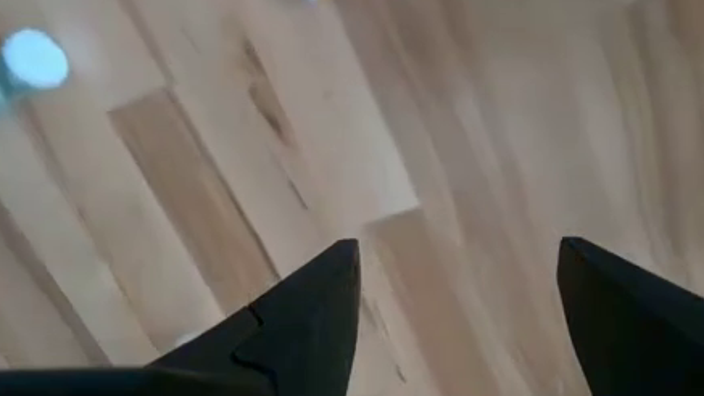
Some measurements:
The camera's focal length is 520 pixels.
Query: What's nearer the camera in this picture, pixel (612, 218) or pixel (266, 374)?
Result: Pixel (266, 374).
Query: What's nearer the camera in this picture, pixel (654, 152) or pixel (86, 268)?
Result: Pixel (654, 152).
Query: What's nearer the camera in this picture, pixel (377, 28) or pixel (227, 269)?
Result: Pixel (377, 28).
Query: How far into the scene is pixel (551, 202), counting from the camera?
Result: 248 millimeters.
